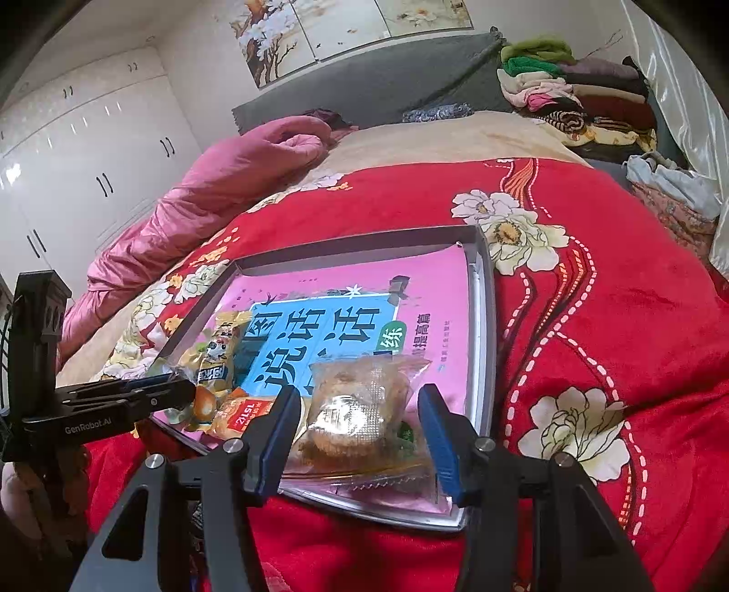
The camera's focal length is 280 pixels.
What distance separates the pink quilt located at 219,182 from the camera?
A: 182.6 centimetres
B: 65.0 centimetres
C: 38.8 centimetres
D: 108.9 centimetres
B
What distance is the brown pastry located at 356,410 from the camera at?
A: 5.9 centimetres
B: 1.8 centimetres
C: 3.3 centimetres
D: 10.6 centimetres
D
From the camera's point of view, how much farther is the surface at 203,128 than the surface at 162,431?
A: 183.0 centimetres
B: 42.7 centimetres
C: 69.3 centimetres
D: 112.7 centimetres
A
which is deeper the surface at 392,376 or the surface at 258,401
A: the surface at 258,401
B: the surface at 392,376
A
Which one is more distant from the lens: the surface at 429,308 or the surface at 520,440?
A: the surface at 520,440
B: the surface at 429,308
B
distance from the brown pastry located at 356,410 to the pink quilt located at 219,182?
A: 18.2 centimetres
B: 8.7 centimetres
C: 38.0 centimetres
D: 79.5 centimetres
D
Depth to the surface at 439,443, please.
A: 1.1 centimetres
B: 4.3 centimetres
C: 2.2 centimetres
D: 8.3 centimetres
D
